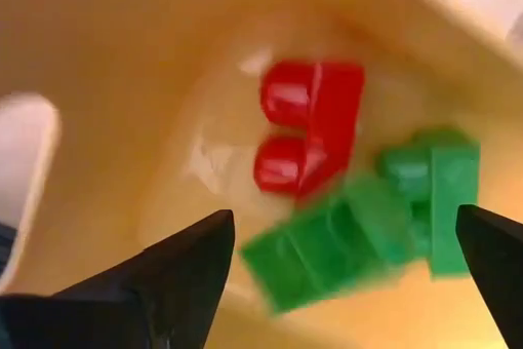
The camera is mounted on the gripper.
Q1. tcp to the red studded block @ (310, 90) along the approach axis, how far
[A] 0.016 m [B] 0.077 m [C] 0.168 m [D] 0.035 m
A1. D

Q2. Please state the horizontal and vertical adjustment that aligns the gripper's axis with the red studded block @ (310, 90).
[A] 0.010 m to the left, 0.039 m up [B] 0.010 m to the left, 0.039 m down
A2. A

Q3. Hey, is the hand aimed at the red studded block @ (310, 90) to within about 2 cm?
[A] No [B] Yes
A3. A

